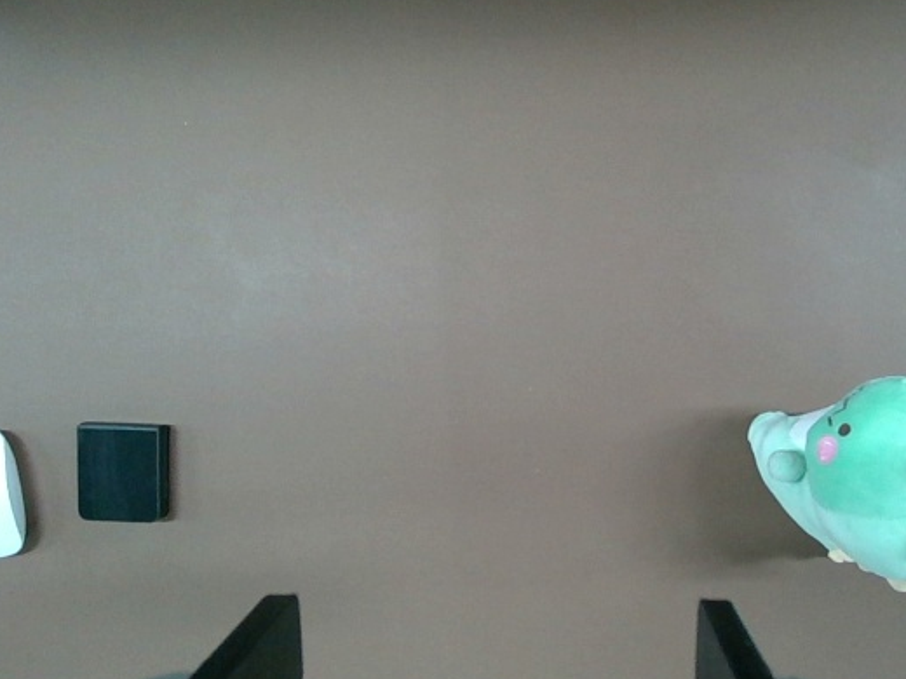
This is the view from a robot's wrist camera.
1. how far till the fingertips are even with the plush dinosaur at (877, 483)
22.3 cm
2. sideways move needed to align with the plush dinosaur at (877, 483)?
right 20.4 cm
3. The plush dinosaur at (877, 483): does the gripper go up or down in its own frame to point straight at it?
down
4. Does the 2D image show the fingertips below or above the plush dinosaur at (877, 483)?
below
